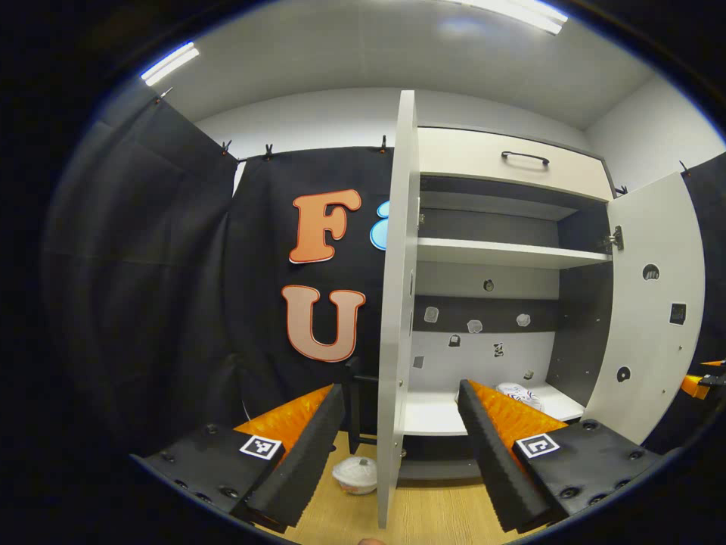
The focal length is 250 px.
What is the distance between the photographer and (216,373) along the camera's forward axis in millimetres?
808

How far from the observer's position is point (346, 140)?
1.042m

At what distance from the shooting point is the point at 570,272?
53.8cm

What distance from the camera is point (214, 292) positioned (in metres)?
0.882

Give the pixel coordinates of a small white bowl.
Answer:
(355, 474)

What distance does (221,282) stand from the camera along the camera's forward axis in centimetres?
93.0

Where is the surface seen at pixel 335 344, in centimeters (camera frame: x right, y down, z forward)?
(-10.8, 29.9, 85.2)

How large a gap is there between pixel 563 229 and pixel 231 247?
1287mm

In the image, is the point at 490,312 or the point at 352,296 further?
the point at 352,296

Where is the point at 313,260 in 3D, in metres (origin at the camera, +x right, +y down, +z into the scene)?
(-0.186, -0.049, 0.889)

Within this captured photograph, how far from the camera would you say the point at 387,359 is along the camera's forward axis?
0.181 metres

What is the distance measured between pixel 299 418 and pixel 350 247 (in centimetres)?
79.0

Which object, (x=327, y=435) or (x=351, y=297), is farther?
(x=351, y=297)

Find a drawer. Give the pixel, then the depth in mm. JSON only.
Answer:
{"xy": [513, 163], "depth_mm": 397}

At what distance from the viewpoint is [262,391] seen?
87.8 cm

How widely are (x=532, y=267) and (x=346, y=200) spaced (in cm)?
70.9

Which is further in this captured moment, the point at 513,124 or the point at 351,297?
the point at 513,124

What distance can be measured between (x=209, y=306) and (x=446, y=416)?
3.107 ft

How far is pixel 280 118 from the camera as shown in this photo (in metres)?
1.196
